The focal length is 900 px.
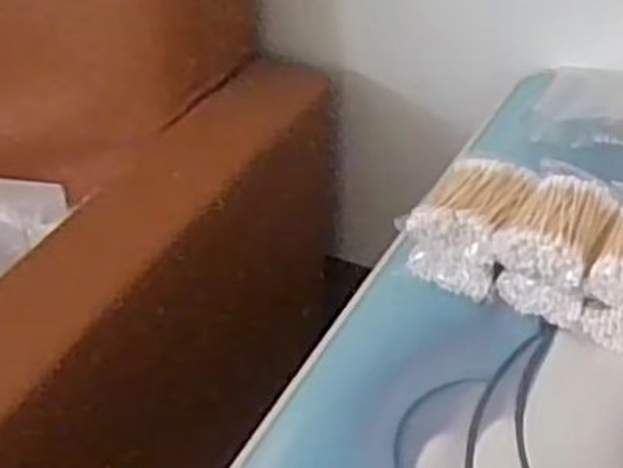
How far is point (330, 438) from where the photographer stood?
52.3 centimetres

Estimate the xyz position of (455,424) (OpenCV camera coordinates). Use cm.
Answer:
(8.7, 11.3, 52.8)

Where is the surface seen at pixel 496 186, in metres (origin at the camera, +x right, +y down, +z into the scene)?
(0.123, -0.032, 0.582)

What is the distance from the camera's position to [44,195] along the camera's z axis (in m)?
0.99

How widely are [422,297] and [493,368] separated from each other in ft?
0.24

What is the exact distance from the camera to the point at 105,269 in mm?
745

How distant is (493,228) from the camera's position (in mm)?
560

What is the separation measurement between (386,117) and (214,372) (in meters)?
0.32

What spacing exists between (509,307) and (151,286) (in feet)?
1.04

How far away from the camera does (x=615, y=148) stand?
0.70 metres

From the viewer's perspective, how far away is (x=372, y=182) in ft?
3.30

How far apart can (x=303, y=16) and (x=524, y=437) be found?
1.822 ft

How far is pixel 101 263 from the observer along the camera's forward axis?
0.74 metres

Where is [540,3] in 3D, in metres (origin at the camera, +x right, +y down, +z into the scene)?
(0.206, -0.207, 0.782)

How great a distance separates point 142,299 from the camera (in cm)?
76.7

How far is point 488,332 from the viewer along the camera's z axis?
0.57 metres
